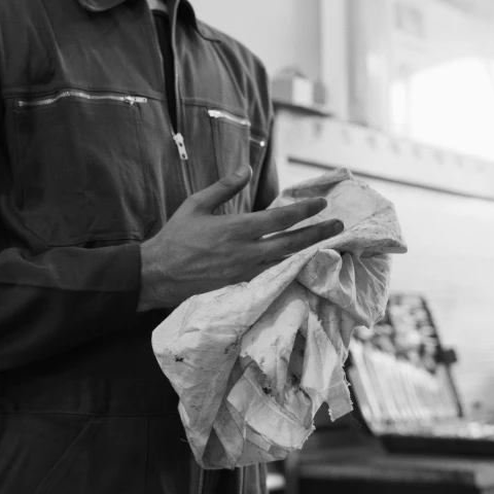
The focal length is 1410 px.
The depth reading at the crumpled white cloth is 1.30 m.
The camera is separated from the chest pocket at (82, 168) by 1.45 m.
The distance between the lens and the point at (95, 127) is 1.47 m.
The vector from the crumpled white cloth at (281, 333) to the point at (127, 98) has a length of 0.35 m.
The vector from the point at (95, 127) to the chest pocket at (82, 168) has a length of 0.05 m.
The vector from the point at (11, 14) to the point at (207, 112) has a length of 0.25 m.
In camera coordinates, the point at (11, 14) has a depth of 1.47 m.
